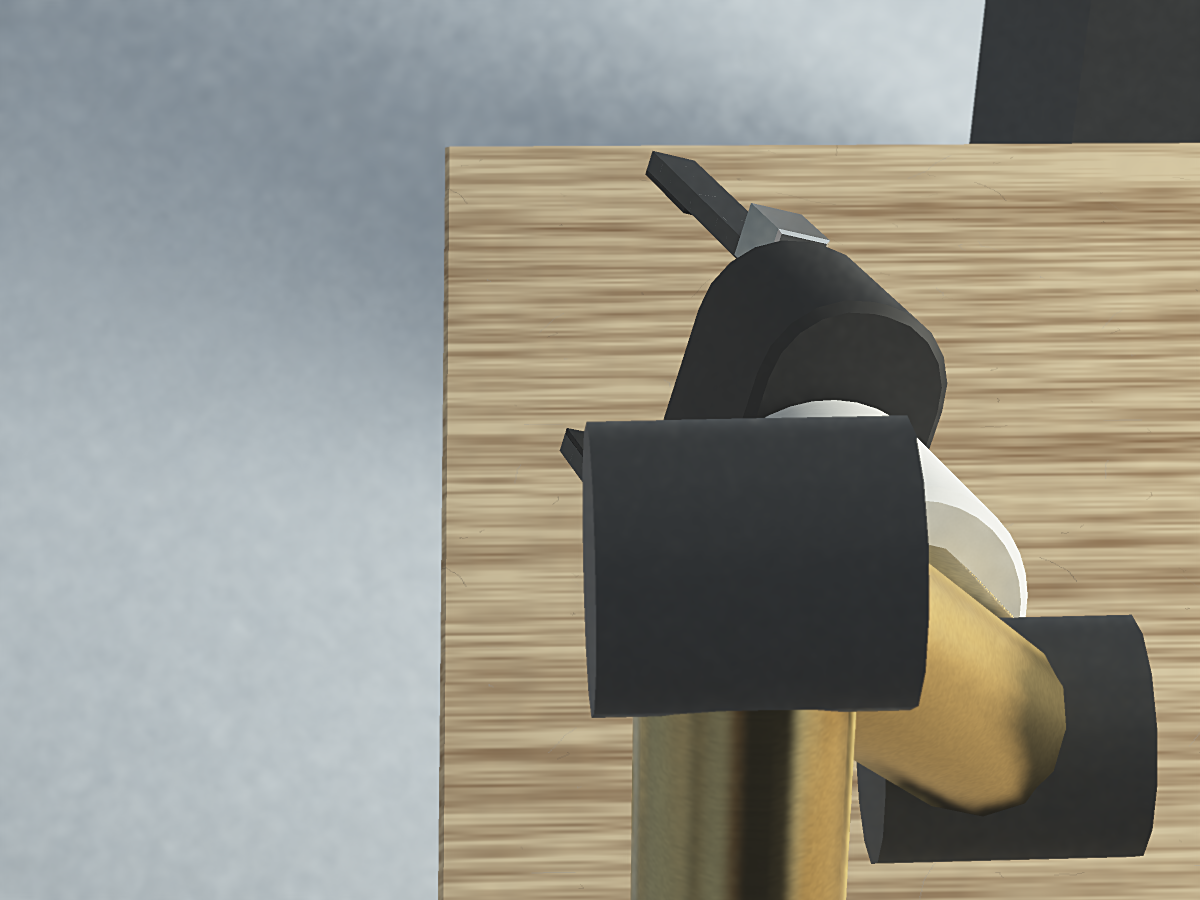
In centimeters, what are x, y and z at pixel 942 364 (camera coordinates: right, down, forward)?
(9.4, -2.3, 92.4)

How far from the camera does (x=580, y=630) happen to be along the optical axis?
1.287 meters

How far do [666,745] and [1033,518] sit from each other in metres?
0.689

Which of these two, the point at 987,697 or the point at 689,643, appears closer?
the point at 689,643

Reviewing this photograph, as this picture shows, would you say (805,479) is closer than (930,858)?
Yes

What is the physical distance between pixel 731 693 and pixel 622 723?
60.8 cm

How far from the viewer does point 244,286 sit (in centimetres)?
253.4

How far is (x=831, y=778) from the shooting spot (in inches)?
26.46

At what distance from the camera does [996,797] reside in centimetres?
76.9

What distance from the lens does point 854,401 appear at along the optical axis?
3.016 feet

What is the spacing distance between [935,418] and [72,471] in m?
1.527

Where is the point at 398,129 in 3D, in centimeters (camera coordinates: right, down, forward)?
(-16.0, -25.4, 267.9)

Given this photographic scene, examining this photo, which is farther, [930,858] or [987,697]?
[930,858]

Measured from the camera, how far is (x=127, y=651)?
2.255m

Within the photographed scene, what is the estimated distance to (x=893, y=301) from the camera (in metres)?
0.925

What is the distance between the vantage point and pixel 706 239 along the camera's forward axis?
1461 millimetres

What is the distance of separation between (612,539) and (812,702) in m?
0.053

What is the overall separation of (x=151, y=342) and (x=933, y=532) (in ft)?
5.512

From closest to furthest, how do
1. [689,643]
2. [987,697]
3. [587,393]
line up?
[689,643] → [987,697] → [587,393]

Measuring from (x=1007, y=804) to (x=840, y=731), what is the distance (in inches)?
4.73

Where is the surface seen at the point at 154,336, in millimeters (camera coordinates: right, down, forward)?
(-328, -84, 2490)

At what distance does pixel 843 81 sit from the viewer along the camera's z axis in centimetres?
273.5

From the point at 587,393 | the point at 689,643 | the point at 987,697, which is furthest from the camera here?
the point at 587,393
